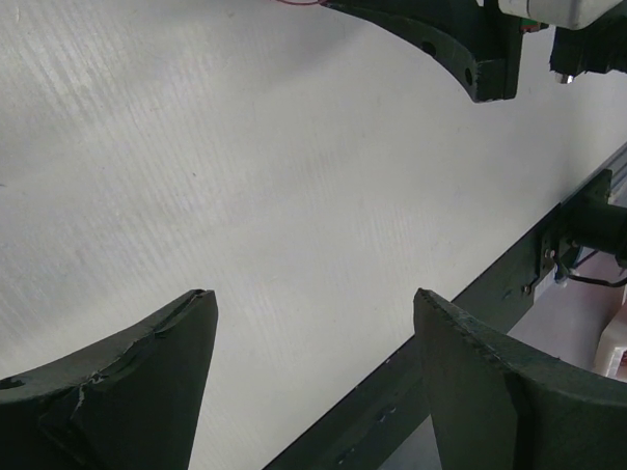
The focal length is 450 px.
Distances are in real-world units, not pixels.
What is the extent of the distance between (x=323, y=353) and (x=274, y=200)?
14.2cm

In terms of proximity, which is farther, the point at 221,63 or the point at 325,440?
the point at 325,440

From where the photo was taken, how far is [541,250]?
56.7 cm

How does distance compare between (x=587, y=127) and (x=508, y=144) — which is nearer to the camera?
(x=508, y=144)

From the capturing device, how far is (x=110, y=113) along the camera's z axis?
0.21 m

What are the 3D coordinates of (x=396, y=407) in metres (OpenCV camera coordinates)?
(0.085, 0.178, 0.456)

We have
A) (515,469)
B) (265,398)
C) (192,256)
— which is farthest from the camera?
(265,398)

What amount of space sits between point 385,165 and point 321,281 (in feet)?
0.33

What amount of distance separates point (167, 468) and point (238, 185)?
0.18 metres

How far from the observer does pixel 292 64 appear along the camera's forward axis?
0.26m

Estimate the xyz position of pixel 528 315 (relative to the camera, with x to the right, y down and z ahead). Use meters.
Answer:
(0.305, 0.115, 0.626)

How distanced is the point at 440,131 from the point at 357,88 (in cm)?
10.4

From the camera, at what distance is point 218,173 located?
0.829ft

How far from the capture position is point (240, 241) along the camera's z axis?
27.6 cm

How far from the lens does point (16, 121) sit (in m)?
0.19

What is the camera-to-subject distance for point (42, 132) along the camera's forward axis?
0.19 metres

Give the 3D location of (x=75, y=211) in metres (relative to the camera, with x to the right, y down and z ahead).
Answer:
(-0.113, -0.011, 0.212)

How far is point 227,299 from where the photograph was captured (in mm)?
282

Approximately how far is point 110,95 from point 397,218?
23.1 cm

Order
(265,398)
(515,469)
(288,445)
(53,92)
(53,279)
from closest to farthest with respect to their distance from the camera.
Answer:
(515,469) → (53,92) → (53,279) → (265,398) → (288,445)

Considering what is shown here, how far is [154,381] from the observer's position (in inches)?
3.68

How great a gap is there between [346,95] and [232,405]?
22.6 cm
